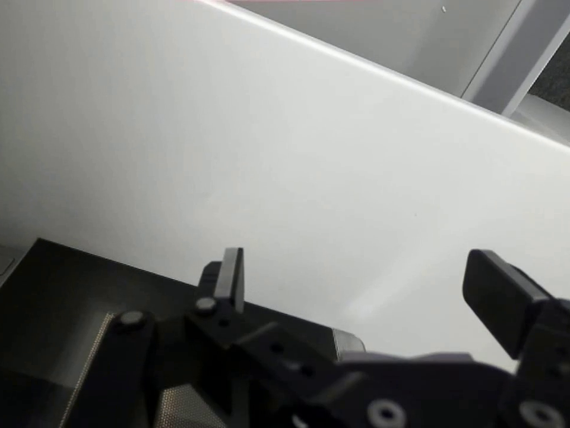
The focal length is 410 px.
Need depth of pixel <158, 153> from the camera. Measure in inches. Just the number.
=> 13.8
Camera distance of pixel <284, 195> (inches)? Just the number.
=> 15.0
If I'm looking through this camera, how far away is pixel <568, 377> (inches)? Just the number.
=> 3.3
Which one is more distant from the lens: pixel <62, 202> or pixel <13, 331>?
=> pixel <62, 202>
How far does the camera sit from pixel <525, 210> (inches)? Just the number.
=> 16.2
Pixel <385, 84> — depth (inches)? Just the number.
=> 13.1
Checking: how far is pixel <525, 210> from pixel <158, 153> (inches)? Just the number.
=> 14.0
